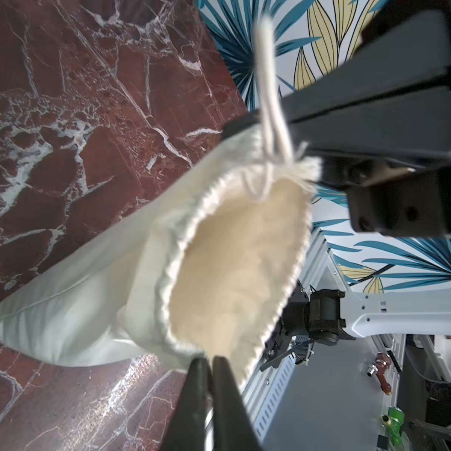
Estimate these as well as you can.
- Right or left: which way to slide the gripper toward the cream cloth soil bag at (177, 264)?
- left
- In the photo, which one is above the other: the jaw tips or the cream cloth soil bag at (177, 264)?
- the cream cloth soil bag at (177, 264)
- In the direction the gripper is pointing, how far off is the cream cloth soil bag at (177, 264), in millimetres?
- 13 millimetres
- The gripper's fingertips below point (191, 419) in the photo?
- no
